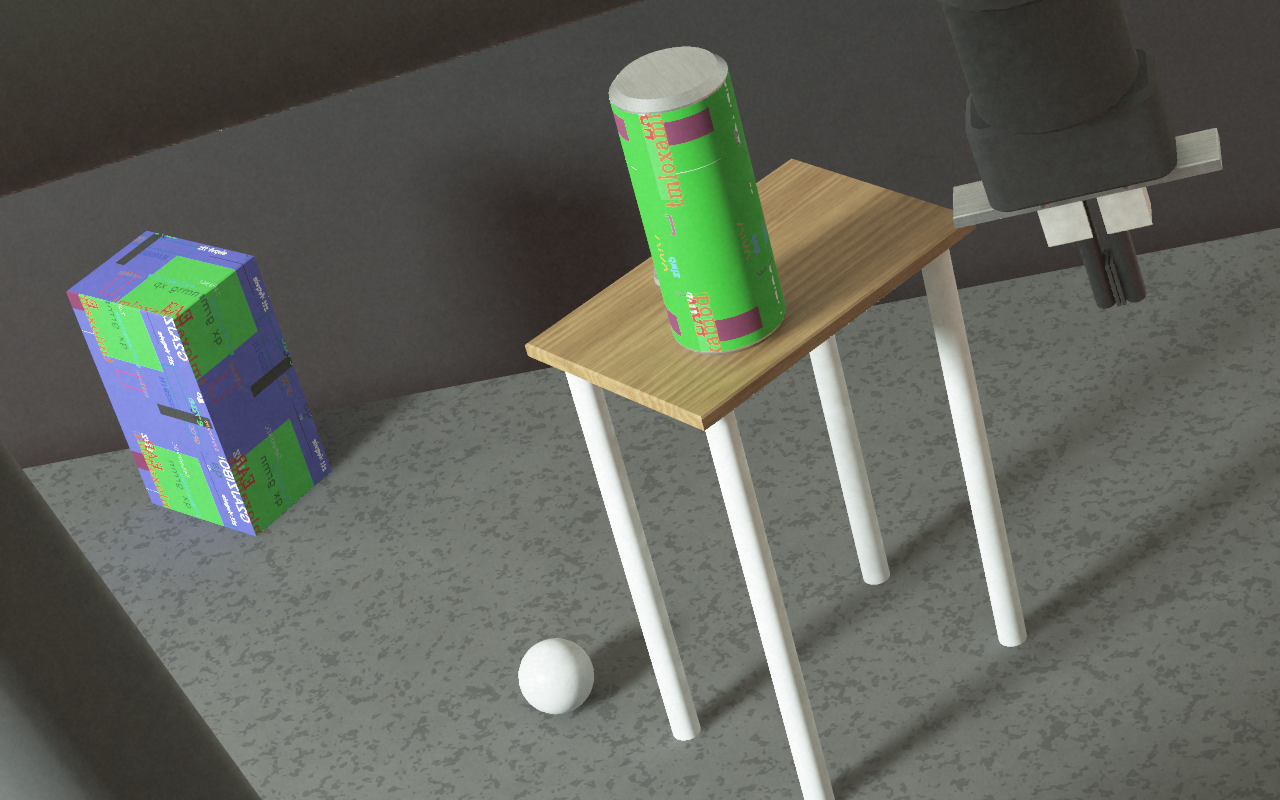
depth reading for the ball located at 556,676:
1.48 m
the box located at 201,380 depth value:
1.65 m
excess range of the surface at 1214,119 relative to the surface at 275,642:
0.31 m
point-to-point distance the can located at 698,199–the surface at 275,349:
0.52 m
further back: the surface at 539,681 or the can located at 698,199:
the surface at 539,681
the surface at 275,349 camera depth:
1.69 m
